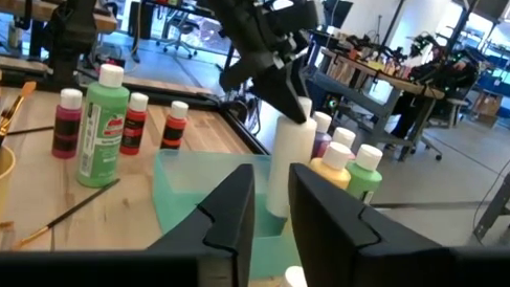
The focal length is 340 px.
Say whether the white paint bottle near column 279, row 168 is less than 130 millimetres from the pincer tips.
1) Yes 2) No
2

